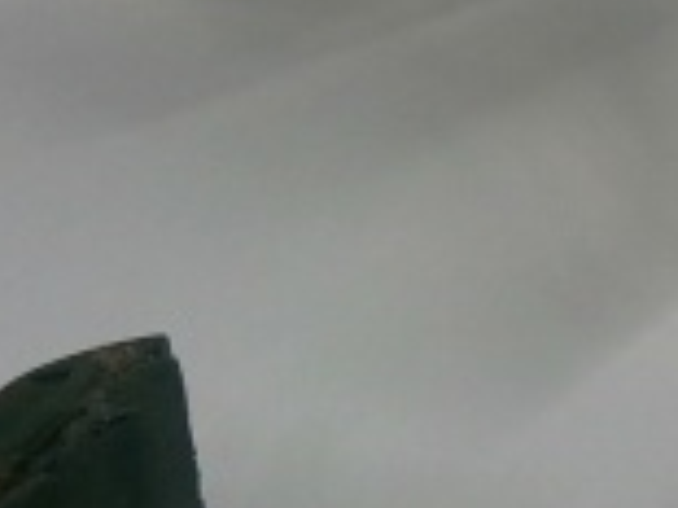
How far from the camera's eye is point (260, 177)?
0.224m

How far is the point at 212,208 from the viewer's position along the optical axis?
0.707ft

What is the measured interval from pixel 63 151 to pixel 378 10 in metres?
0.099

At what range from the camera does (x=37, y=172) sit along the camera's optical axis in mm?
222

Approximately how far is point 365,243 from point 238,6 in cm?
9.8

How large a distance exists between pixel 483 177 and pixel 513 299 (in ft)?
0.133

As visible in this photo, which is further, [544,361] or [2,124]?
[2,124]

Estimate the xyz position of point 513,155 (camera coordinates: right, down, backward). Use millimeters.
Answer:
(44, -25, -235)

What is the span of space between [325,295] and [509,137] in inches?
2.84

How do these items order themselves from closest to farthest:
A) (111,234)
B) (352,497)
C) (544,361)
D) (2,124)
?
(352,497), (544,361), (111,234), (2,124)

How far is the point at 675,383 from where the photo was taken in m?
0.183

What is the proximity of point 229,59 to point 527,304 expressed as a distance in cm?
10.6

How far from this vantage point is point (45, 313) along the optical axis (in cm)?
19.3

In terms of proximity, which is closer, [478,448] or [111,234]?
[478,448]

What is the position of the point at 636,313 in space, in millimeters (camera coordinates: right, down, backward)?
(64, 12, -197)

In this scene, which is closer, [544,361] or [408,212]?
[544,361]

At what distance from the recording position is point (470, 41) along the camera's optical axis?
0.271 metres

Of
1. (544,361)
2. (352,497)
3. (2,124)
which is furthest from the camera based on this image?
(2,124)

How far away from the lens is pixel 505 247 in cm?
21.0

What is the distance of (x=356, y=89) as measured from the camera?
25.0 centimetres

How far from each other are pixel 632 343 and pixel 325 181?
79mm

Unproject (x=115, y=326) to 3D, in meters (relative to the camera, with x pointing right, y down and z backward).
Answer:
(-0.040, 0.014, -0.191)

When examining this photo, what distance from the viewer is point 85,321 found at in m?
0.191
